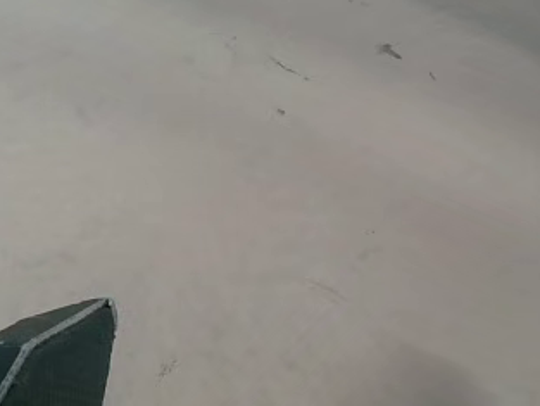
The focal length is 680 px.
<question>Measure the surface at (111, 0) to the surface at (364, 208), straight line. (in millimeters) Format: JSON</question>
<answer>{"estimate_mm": 115}</answer>
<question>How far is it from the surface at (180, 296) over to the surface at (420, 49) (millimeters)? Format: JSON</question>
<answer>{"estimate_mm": 127}</answer>
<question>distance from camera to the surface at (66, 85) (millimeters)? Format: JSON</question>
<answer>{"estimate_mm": 186}</answer>
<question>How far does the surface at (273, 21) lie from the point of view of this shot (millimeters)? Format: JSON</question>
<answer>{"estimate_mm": 224}</answer>
